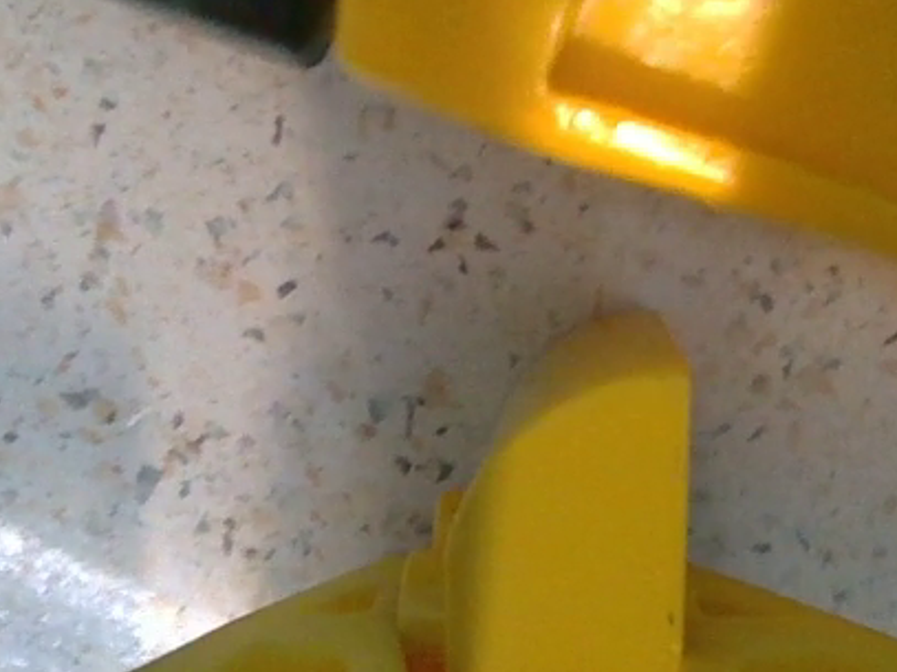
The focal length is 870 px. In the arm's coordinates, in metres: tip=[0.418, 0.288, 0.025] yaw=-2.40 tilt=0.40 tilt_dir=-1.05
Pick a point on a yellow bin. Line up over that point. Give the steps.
Yellow bin: pixel (893, 3)
Where the gripper would land: (545, 608)
Offset right in the picture ≈ 0.018 m
Offset up in the picture ≈ 0.055 m
Picture right, in the arm's axes = (cos(yaw), sin(yaw)) = (cos(-2.40), sin(-2.40)) = (-0.737, -0.675)
Picture up, in the arm's axes = (-sin(yaw), cos(yaw)) = (0.675, -0.737)
Move = offset right * picture right + offset up * picture up = 0.018 * (-0.737, -0.675) + 0.055 * (0.675, -0.737) = (0.024, -0.053) m
Target = tip + move = (0.418, 0.288) + (0.024, -0.053) = (0.442, 0.235) m
Length of the move = sqrt(0.024^2 + (-0.053)^2) = 0.058 m
Already lined up (within 0.02 m)? 0.058 >= 0.02, so no
